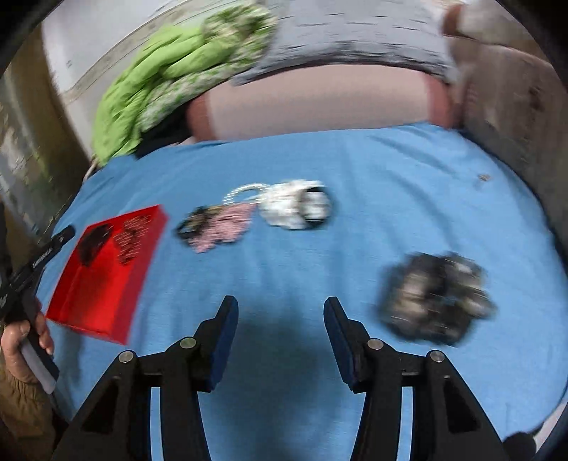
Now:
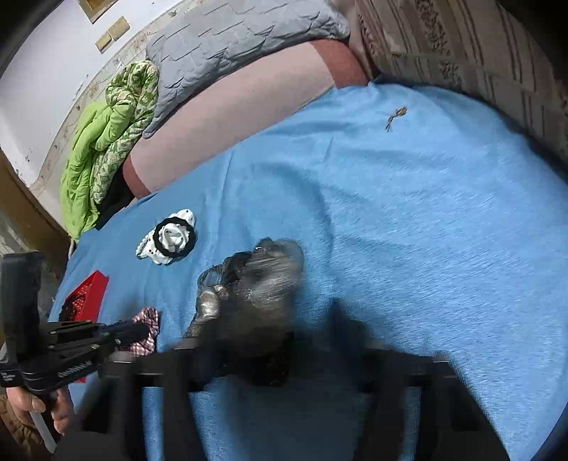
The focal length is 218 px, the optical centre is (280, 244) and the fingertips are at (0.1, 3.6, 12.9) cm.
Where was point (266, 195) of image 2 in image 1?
[399, 204]
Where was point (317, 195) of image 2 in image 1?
[446, 225]
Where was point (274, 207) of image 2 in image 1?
[410, 220]
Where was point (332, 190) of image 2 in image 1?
[460, 226]
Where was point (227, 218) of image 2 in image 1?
[365, 211]
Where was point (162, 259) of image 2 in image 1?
[290, 223]
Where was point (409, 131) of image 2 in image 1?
[491, 197]
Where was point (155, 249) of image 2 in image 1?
[291, 211]
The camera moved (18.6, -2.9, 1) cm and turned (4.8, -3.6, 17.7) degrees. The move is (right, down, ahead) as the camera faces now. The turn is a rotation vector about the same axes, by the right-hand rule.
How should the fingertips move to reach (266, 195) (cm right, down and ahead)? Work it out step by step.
In image 1: (399, 204)
Lens distortion: too large to triangulate
Estimated depth ≈ 25.9 cm
Right of the camera = (x − centre x) × depth / focal length = (266 − 280) × 25.9 / 218 = -1.7 cm
Down from the camera = (y − centre y) × depth / focal length = (195 − 244) × 25.9 / 218 = -5.8 cm
From the fingertips = (right, down, depth) − fingertips = (-1.7, -5.8, 25.9) − (0.1, 3.6, 12.9) = (-1.8, -9.4, 13.0) cm
If I closed now, would that point be between the fingertips? no
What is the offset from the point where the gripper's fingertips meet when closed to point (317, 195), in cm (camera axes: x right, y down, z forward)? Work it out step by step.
In image 1: (446, 225)
Lens distortion: too large to triangulate
Estimated depth ≈ 21.5 cm
Right of the camera ≈ 3.8 cm
Down from the camera ≈ -4.9 cm
From the fingertips = (right, down, depth) − fingertips = (3.8, -4.9, 21.5) − (0.1, 3.6, 12.9) = (3.7, -8.5, 8.6) cm
If I closed now, would that point be between the fingertips? no
